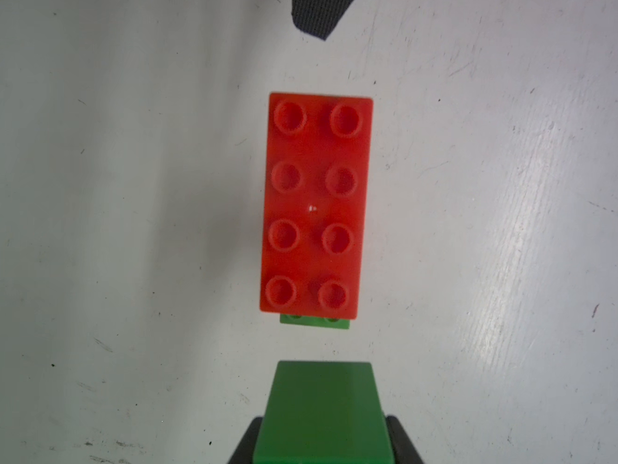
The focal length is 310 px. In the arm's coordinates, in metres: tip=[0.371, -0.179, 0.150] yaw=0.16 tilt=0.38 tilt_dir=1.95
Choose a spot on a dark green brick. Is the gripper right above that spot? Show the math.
Dark green brick: pixel (323, 410)
Spot straight below the gripper: (327, 431)
Error right in the image ~ -0.001 m
Error up in the image ~ 0.010 m
Image right, in the arm's axes = (cos(yaw), sin(yaw)) = (cos(0.16), sin(0.16)) = (0.987, 0.159)
Image up, in the arm's axes = (-sin(yaw), cos(yaw)) = (-0.159, 0.987)
Move = error right * image right + error up * image up = -0.001 * (0.987, 0.159) + 0.010 * (-0.159, 0.987) = (-0.003, 0.010) m
Target = tip + move = (0.371, -0.179) + (-0.003, 0.010) = (0.368, -0.169) m
Length of the move = sqrt((-0.003)**2 + 0.010**2) = 0.010 m
Lined up (within 0.02 m)? 0.010 < 0.02, so yes
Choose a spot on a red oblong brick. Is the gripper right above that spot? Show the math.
Red oblong brick: pixel (316, 204)
Spot straight below the gripper: (327, 431)
Error right in the image ~ -0.004 m
Error up in the image ~ 0.064 m
Image right, in the arm's axes = (cos(yaw), sin(yaw)) = (cos(0.16), sin(0.16)) = (0.987, 0.159)
Image up, in the arm's axes = (-sin(yaw), cos(yaw)) = (-0.159, 0.987)
Move = error right * image right + error up * image up = -0.004 * (0.987, 0.159) + 0.064 * (-0.159, 0.987) = (-0.014, 0.063) m
Target = tip + move = (0.371, -0.179) + (-0.014, 0.063) = (0.357, -0.116) m
Length of the move = sqrt((-0.014)**2 + 0.063**2) = 0.065 m
Lined up (within 0.02 m)? 0.065 >= 0.02, so no
